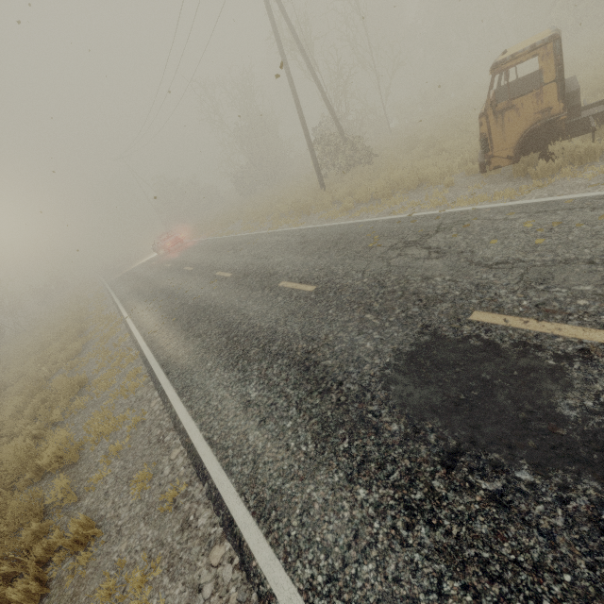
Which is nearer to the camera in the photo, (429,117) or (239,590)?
(239,590)

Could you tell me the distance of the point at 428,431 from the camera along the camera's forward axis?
120 inches

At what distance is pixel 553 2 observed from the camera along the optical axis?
1886 centimetres

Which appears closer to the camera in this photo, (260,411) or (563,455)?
(563,455)

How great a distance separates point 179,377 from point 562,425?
6346 mm

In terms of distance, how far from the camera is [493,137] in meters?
7.20

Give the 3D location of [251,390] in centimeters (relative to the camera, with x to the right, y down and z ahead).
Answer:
(-83, 146, 498)

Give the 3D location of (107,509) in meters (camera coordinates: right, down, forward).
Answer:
(-2.96, 3.15, 4.59)

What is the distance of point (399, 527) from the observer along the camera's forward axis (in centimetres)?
254

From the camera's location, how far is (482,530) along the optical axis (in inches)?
89.6

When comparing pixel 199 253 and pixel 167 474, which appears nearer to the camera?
pixel 167 474

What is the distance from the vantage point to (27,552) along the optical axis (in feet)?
15.1

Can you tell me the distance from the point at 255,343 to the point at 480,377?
4.05 m

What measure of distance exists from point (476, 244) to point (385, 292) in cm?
182

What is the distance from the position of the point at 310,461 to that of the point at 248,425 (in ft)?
4.24

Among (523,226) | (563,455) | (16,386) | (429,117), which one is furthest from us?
(429,117)

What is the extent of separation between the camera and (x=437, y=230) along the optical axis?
6586mm

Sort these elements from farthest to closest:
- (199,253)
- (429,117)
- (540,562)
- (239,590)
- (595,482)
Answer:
(429,117)
(199,253)
(239,590)
(595,482)
(540,562)

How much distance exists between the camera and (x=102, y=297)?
22.8 m
